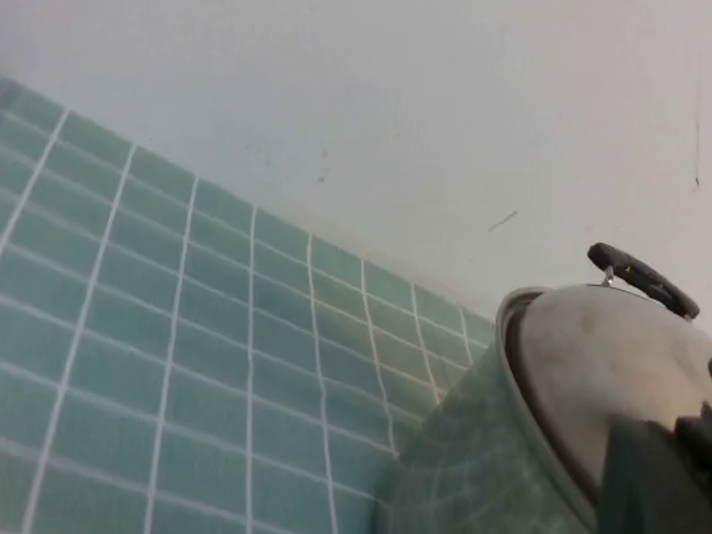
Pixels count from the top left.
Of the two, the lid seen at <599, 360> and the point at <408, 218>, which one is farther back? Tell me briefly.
The point at <408, 218> is deeper.

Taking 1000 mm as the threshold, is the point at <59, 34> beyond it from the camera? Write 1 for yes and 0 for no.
0

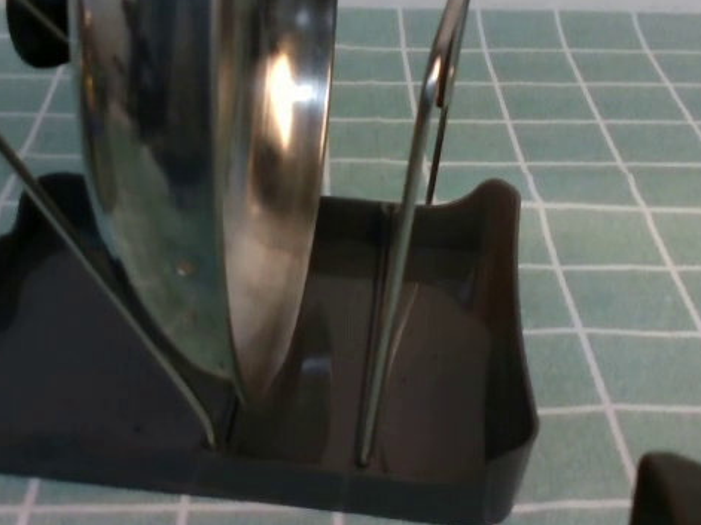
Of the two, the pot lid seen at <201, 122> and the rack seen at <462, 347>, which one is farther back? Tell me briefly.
The rack is deeper.

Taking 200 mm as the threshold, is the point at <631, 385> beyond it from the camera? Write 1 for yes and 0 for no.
1

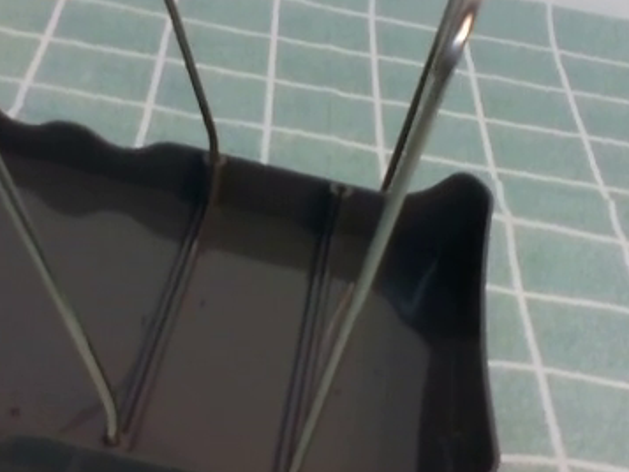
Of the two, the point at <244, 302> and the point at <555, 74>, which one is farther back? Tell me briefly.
The point at <555, 74> is deeper.

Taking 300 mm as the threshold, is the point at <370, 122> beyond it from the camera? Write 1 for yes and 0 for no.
1

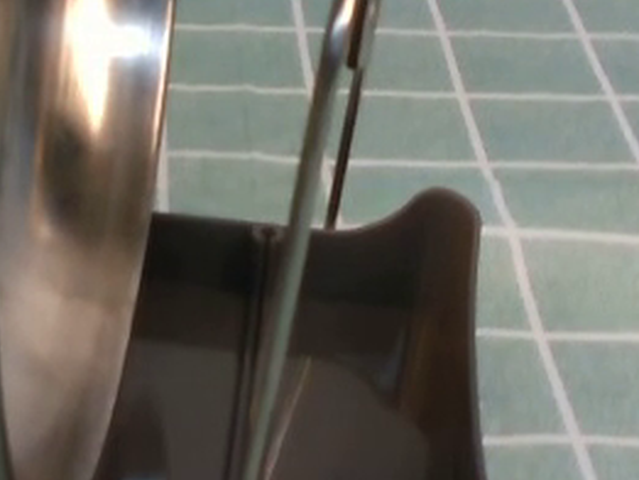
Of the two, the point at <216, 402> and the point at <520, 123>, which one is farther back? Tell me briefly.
The point at <520, 123> is deeper.

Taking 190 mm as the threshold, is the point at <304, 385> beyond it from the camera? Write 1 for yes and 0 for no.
1

